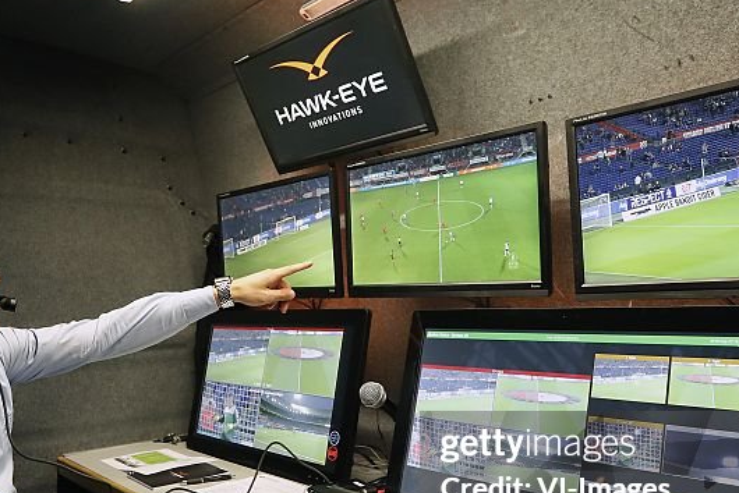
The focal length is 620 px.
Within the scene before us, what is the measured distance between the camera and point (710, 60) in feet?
4.85

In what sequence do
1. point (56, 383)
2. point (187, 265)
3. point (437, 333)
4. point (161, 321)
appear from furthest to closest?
point (187, 265)
point (56, 383)
point (161, 321)
point (437, 333)

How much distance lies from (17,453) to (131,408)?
18.7 inches

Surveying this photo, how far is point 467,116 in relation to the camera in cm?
190

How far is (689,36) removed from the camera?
151cm

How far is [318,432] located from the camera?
167cm

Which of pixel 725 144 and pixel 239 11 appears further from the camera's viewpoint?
pixel 239 11

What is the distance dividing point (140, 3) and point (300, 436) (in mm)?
1611

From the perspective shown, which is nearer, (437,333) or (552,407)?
(552,407)

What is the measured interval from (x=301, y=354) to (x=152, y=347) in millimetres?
1074

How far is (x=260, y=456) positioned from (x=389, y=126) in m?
1.04

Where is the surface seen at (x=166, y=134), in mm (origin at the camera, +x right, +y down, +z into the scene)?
(-930, -501, 2756)

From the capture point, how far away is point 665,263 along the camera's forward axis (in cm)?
129

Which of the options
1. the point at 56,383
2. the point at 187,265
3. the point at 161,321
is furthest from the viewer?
the point at 187,265

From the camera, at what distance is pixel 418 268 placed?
5.58 ft

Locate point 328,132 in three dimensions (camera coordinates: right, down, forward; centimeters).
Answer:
(-14, -34, 196)

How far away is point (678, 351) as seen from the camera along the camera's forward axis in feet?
3.87

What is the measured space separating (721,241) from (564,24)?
0.74 meters

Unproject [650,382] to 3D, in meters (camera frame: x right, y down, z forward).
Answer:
(0.50, 0.25, 1.18)

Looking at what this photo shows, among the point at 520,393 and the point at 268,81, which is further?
the point at 268,81

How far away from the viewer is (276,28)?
2352 mm

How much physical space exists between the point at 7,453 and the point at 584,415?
4.15ft

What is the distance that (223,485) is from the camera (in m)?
1.61
